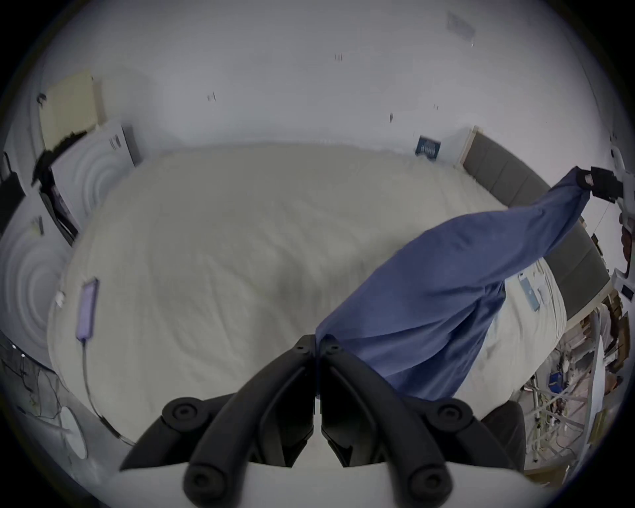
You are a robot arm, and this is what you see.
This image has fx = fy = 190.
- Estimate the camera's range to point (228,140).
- The depth is 84.4cm.
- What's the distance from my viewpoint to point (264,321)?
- About 32.5cm.
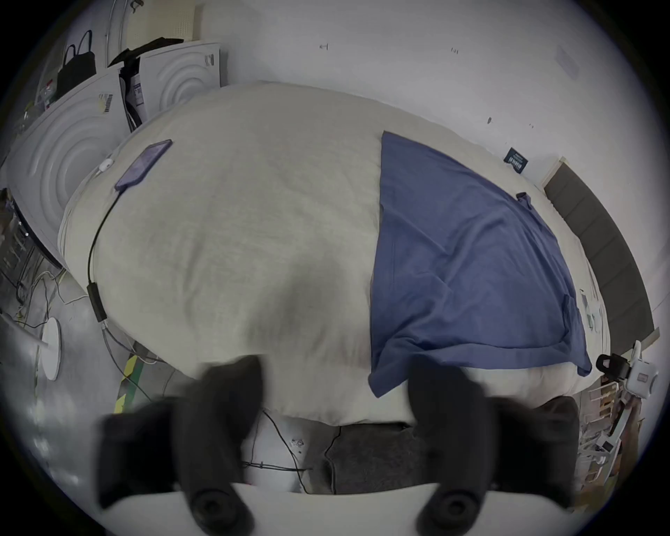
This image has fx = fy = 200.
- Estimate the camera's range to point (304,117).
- The depth is 40.6cm.
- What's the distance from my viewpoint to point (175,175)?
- About 24.7cm.
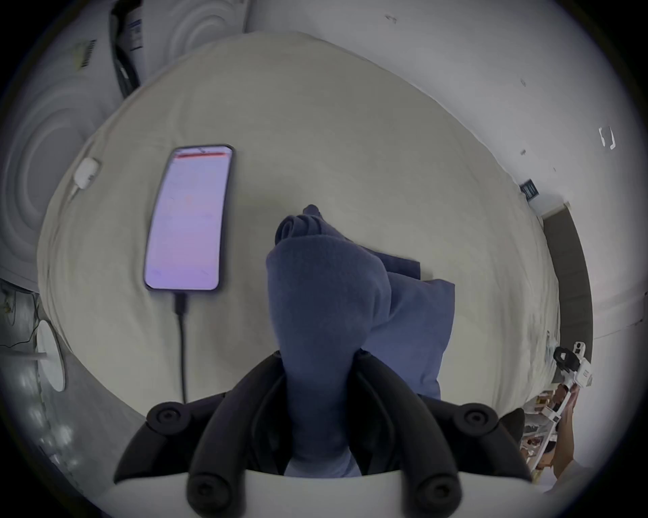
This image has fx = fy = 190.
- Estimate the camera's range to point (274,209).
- The depth is 18.5cm.
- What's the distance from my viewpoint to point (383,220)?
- About 23.3cm.
